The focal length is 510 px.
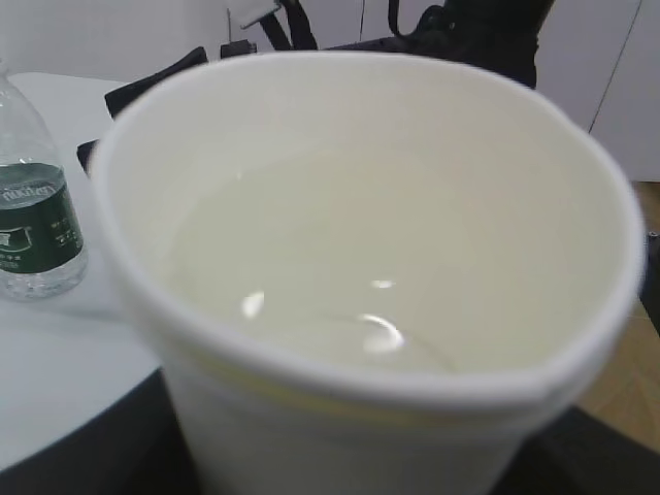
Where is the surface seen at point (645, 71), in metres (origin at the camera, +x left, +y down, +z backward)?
(-0.720, -0.364, -1.170)

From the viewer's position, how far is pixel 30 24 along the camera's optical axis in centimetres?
75.2

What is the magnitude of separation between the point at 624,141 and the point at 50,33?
1.273 meters

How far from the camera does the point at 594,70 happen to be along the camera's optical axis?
1172 mm

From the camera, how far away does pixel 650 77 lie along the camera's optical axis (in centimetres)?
117.8

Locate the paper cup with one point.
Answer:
[383,259]

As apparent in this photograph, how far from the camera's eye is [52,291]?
34.8cm

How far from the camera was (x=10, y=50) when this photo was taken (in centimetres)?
73.8

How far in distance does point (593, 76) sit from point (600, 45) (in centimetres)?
7.3

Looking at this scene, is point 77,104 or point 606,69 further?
point 606,69

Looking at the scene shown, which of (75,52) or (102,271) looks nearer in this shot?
(102,271)

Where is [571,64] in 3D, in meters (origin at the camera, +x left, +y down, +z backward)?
(-0.549, -0.378, -1.164)

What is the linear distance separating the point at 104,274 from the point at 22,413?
0.110 metres

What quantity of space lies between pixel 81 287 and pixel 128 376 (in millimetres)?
92

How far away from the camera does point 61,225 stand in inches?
12.56

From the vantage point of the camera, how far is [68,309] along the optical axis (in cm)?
34.5

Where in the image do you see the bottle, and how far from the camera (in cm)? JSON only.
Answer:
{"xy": [36, 228], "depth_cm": 30.6}

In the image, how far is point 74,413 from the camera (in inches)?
11.30

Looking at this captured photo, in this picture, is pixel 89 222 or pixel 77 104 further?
pixel 77 104
